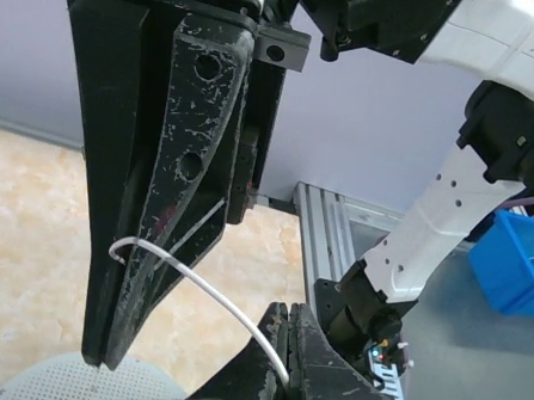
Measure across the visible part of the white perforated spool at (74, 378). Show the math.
True size ≈ 13.9 cm
Edges: (13, 378), (171, 378)
Size in the image = 171 - 13 = 158 px
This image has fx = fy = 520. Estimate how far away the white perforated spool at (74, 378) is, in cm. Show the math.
Distance from the camera = focal length × true size / size in the image = 520 × 13.9 / 158 = 45.7 cm
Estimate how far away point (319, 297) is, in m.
0.74
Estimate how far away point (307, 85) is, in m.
0.78
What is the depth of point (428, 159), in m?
0.89
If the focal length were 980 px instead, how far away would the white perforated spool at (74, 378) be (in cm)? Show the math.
Distance from the camera = focal length × true size / size in the image = 980 × 13.9 / 158 = 86.2 cm
